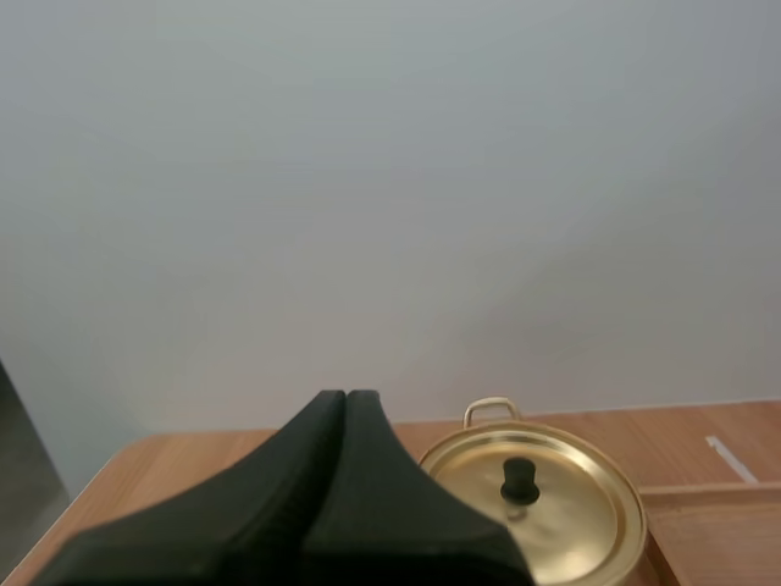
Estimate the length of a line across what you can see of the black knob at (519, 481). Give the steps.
Physical size ≈ 3.3 cm
Endpoints: (519, 457), (519, 504)
Size in the image = 504 − 457 = 47 px
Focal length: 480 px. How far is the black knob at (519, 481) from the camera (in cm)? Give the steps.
Distance = focal length × physical size / size in the image = 480 × 3.3 / 47 = 33.7 cm
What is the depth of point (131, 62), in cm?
42.2
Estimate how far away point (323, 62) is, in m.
0.419
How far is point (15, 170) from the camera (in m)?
0.462
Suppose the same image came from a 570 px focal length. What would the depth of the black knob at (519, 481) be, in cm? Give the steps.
Distance = focal length × physical size / size in the image = 570 × 3.3 / 47 = 40.0 cm
